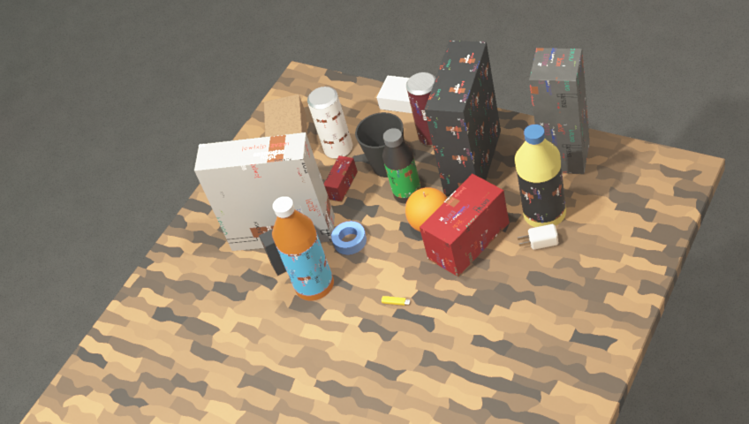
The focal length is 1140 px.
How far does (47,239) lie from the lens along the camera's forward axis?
299.5 centimetres

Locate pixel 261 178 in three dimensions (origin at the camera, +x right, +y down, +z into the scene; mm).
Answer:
(-179, -52, 1801)

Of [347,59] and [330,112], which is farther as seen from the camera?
[347,59]

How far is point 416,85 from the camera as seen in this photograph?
1.924m

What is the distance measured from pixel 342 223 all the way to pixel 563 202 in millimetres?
368

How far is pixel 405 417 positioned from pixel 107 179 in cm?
166.6

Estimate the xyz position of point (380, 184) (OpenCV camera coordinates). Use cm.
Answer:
(1.0, -4.8, 197.8)

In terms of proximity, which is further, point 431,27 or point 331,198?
point 431,27

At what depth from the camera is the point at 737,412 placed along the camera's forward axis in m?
2.298

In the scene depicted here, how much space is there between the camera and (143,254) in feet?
9.493

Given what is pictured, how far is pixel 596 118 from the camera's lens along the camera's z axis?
2.888 m

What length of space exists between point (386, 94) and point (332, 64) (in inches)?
46.00

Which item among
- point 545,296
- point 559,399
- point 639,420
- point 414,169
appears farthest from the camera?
point 639,420

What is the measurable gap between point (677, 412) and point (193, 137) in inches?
59.39

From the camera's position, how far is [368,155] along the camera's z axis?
1944mm

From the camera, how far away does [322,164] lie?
2.036 m

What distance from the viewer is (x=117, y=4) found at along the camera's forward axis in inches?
141.81

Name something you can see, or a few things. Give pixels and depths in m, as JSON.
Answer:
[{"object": "plug", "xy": [540, 237], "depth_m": 1.801}]
